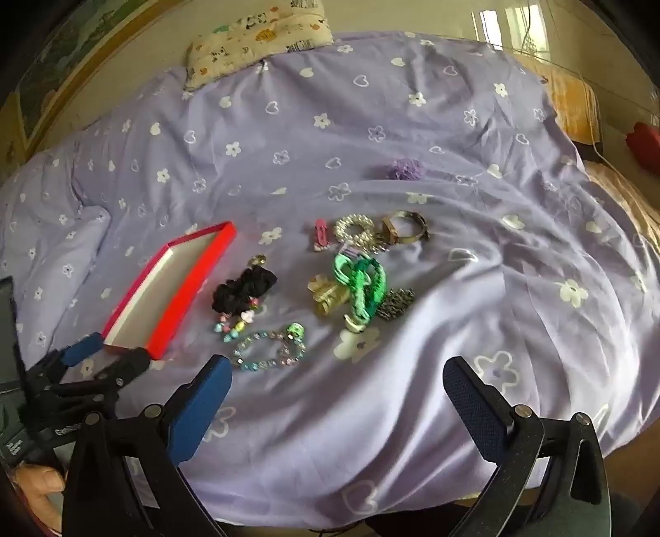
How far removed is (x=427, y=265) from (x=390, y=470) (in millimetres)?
209

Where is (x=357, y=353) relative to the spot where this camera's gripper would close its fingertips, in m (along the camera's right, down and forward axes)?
(0.018, 0.023, 0.080)

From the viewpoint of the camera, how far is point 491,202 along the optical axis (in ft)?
1.089

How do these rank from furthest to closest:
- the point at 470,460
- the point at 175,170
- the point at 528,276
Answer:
the point at 175,170 → the point at 528,276 → the point at 470,460

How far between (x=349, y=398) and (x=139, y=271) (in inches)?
22.35

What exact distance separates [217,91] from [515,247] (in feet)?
2.581

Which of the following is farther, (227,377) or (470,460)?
(470,460)

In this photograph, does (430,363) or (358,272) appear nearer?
(430,363)

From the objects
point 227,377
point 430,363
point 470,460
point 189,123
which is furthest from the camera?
point 189,123

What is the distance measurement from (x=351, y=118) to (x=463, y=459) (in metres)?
0.661

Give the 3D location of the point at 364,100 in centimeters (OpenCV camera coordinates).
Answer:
(7.1, -44.2, 49.5)

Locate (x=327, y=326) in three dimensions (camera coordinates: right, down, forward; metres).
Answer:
(-0.007, 0.042, 0.240)

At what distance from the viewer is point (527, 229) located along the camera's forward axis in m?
0.273

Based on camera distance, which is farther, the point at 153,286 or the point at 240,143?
the point at 240,143

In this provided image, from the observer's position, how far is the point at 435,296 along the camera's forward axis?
0.218 meters

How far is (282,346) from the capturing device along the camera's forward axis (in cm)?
23.3

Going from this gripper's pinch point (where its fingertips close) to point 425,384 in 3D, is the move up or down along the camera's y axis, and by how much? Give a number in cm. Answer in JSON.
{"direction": "down", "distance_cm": 4.0}

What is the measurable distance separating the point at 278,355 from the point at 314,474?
0.376 ft

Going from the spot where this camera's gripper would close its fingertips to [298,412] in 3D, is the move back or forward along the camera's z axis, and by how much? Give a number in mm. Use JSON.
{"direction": "forward", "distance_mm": 42}

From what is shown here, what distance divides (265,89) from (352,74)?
233 mm

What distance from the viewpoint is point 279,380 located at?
0.205 meters

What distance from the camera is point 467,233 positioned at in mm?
293

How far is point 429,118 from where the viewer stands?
0.482 meters

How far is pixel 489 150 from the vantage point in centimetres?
46.0

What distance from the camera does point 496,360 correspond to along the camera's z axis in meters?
0.174

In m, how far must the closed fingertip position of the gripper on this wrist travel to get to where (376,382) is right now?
0.064

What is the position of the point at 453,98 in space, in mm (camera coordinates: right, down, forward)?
(288, -449, 448)
